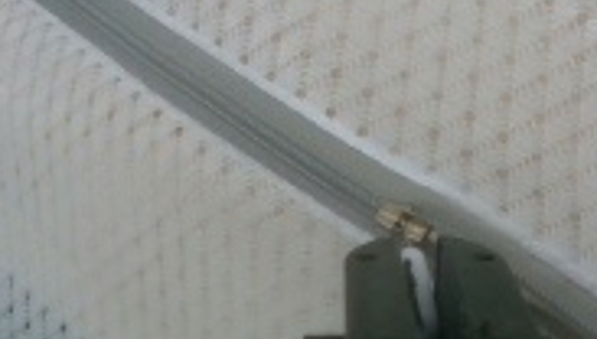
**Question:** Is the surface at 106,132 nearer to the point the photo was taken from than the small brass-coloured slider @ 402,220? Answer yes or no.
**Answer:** no

